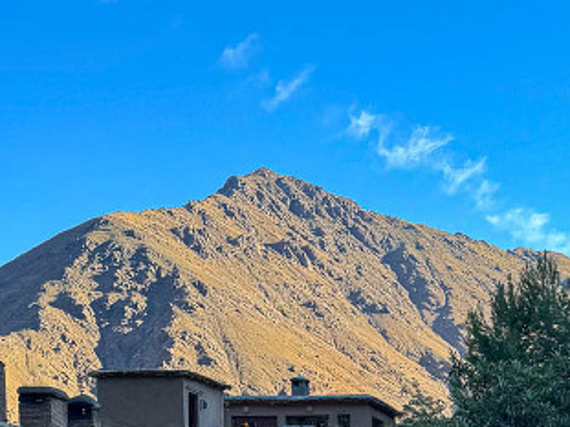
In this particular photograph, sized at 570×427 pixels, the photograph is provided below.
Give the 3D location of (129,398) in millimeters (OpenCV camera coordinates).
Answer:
(-5314, 6365, 36717)

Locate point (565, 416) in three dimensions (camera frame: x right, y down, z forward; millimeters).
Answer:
(4816, 3499, 17691)

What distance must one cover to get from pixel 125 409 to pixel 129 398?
1.29 feet

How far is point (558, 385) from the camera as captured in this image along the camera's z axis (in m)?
18.1

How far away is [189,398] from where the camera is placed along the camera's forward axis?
1474 inches

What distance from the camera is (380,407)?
47.5m

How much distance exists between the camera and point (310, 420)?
46461 mm

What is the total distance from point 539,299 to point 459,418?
27704 mm

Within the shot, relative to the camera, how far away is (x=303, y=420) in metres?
46.3

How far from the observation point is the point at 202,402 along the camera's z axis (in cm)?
3891

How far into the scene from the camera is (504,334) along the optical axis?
45.3m

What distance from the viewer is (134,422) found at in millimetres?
36469

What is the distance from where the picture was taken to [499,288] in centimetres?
4687

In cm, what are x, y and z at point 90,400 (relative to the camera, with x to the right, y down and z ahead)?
(-557, 541, 3099)
